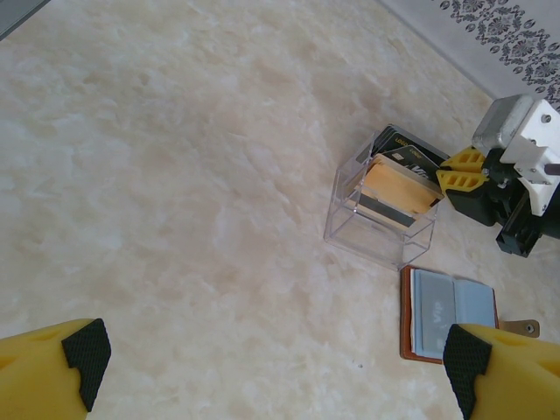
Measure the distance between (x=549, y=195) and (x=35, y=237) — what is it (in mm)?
388

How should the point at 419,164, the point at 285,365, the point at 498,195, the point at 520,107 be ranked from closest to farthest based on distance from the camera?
the point at 520,107 → the point at 498,195 → the point at 285,365 → the point at 419,164

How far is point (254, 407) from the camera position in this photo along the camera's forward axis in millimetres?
291

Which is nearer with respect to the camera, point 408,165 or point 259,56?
point 408,165

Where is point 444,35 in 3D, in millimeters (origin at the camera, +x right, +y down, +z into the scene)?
(295, -308, 592)

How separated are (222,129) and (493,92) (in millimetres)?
547

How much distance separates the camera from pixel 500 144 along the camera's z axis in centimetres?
23.6

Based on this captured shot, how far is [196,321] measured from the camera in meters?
0.293

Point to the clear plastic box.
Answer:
[381,214]

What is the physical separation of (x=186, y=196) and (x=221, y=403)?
18.2 centimetres

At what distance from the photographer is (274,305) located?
32.7cm

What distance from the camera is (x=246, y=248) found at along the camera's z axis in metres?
0.332

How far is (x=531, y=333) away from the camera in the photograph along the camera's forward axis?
40.6 centimetres

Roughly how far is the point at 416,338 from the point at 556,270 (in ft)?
1.116

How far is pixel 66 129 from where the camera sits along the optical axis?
0.970ft

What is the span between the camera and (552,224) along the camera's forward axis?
26.0 cm

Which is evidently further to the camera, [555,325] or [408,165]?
[555,325]

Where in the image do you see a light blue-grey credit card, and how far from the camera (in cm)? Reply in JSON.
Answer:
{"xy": [437, 302], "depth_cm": 39.7}

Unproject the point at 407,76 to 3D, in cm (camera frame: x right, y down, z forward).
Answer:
(20.5, -21.0, 52.7)
